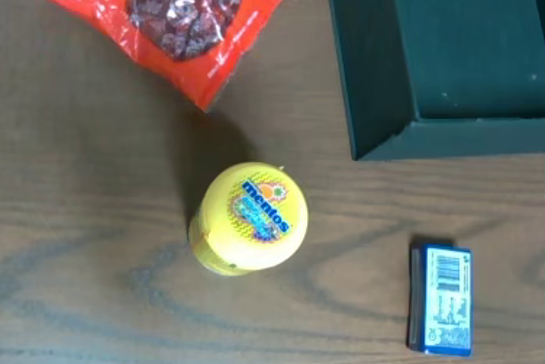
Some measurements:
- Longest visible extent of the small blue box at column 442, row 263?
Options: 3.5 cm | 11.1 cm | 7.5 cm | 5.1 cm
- 7.5 cm
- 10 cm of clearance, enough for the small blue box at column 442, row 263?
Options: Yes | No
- Yes
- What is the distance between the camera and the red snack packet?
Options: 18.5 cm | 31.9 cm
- 31.9 cm
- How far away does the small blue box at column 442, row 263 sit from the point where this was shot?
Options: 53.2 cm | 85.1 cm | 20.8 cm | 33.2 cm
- 33.2 cm
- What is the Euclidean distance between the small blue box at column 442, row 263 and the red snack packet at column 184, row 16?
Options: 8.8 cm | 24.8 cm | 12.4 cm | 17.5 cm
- 24.8 cm
